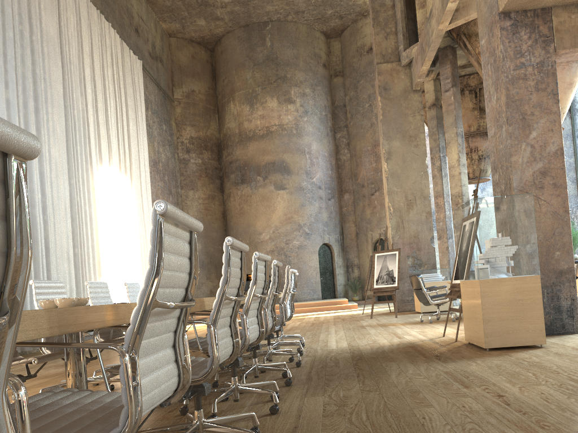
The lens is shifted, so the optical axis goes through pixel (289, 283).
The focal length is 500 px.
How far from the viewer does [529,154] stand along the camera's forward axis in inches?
230

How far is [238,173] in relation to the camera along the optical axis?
2028 cm

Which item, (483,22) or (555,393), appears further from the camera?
(483,22)

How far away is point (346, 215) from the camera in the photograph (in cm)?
2131

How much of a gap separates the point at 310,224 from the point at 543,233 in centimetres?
1422

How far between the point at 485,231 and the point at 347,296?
115 ft

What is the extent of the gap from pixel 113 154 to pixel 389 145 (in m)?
7.32

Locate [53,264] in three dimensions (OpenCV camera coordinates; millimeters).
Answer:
(-4811, -396, 10127)

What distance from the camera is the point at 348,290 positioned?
21283 mm

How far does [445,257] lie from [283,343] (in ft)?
29.7

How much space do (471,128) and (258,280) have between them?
13.1m

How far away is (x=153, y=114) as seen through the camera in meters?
17.6

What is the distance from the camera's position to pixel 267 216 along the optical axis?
19.7 metres

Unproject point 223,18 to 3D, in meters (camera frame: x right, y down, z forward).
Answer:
(-2.53, -10.30, 19.25)

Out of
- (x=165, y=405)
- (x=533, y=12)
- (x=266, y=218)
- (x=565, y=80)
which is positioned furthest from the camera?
(x=266, y=218)

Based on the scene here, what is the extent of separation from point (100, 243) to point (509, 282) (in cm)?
1011

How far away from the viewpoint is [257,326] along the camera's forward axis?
3462 mm

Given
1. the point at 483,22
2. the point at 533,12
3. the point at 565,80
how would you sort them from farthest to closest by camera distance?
1. the point at 565,80
2. the point at 483,22
3. the point at 533,12

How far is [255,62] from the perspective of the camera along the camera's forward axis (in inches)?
778

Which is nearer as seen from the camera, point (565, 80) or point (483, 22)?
point (483, 22)

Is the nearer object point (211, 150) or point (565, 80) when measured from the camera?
point (565, 80)

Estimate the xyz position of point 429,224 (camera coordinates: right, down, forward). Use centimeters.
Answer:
(360, -153, 1275)

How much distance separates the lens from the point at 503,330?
495 centimetres
